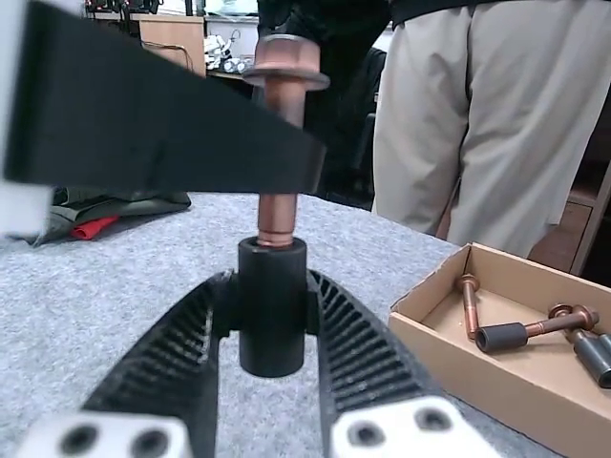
Seen from the camera, pixel (226, 378) lies at a depth of 294 millimeters.
distance from pixel (515, 362) to the black sleeve near (273, 287) is roughly 264 millimeters
The black sleeve near (273, 287) sits 120 millimeters from the camera.
From pixel (226, 378) to pixel (150, 369) it is 219 millimeters.
Pixel (342, 265) appears at a camera distance of 431 millimeters.
Pixel (407, 130) and pixel (342, 265) sit about 331 millimeters from each other.
Comparing pixel (437, 138) with pixel (515, 362), the object at greater depth is pixel (437, 138).
